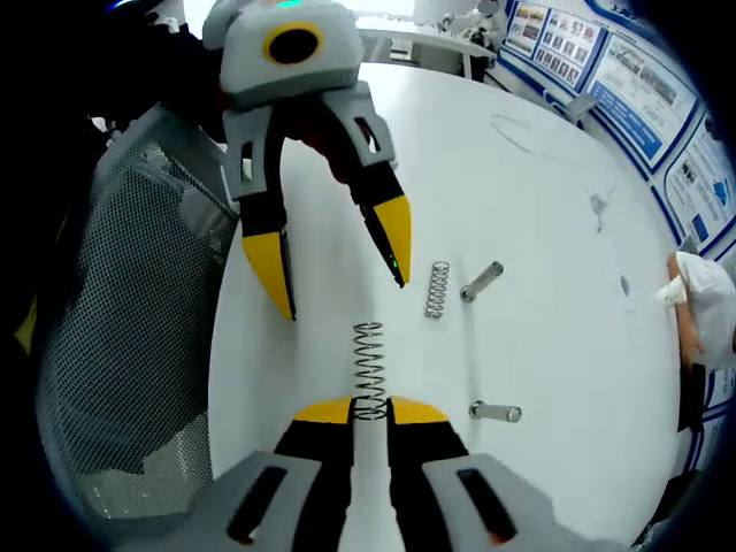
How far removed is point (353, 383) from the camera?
0.595 ft

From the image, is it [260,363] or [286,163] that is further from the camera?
[286,163]

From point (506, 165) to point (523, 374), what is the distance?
31.3 cm

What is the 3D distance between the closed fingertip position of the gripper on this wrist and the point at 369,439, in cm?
7.3

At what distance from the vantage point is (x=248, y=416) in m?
0.161

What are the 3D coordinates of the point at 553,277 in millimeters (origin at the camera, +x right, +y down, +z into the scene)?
(222, -8, 237)

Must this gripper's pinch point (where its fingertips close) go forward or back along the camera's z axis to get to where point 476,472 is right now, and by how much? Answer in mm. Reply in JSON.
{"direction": "back", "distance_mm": 78}

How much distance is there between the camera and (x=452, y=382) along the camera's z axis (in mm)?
186

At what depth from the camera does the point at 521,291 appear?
0.740ft

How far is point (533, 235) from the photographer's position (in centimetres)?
25.9

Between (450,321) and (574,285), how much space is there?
0.654ft

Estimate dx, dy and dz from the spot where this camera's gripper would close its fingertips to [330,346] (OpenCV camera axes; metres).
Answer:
(-0.038, -0.011, 0.066)

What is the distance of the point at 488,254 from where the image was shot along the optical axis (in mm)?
239

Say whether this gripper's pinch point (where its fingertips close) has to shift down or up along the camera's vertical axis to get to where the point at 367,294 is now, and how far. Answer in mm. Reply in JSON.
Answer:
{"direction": "up", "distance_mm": 53}

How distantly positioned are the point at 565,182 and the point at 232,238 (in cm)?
56.4

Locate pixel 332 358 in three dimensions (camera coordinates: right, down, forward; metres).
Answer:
(-0.032, 0.060, 0.188)

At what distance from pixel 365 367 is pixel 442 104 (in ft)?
1.641

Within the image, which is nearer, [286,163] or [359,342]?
[359,342]

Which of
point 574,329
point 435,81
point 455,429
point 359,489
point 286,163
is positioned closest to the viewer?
point 359,489

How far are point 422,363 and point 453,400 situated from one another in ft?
0.142

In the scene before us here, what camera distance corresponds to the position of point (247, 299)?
7.91 inches

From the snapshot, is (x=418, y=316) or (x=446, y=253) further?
(x=446, y=253)

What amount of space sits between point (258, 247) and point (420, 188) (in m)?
0.215

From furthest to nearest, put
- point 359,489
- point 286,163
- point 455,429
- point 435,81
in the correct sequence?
point 435,81 > point 286,163 > point 455,429 > point 359,489

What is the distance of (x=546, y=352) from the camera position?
20.0cm

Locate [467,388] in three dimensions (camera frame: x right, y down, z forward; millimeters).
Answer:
(82, 90, 185)

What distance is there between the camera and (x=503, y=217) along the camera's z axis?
26.4 cm
